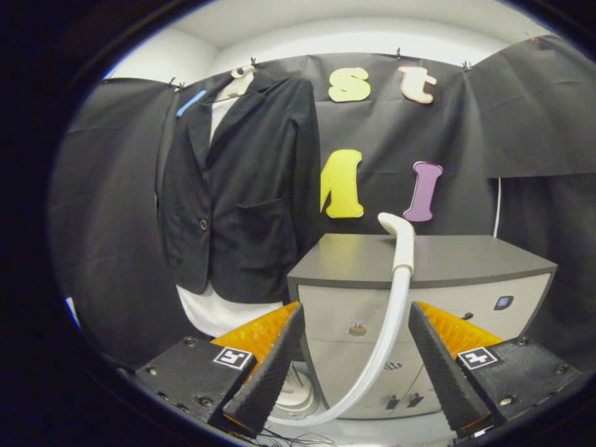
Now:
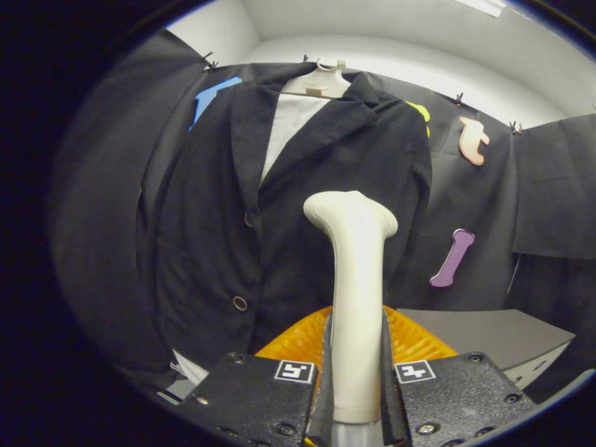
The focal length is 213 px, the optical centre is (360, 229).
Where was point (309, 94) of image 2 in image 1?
[229, 97]
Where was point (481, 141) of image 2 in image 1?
[426, 83]
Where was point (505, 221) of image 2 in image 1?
[473, 150]
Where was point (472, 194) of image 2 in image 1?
[429, 129]
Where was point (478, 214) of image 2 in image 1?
[440, 146]
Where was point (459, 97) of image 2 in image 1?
[397, 51]
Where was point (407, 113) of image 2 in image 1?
[290, 86]
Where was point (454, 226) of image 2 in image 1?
[414, 160]
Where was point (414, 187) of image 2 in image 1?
[292, 130]
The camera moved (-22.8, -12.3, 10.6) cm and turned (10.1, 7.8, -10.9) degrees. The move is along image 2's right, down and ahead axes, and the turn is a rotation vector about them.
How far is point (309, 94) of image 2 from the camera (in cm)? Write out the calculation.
Match in image 1: (229, 97)
Lens distortion: too large to triangulate
Depth ≈ 27.9 cm
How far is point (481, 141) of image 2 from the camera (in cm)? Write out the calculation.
Match in image 1: (426, 83)
Lens distortion: too large to triangulate
Depth ≈ 80.4 cm
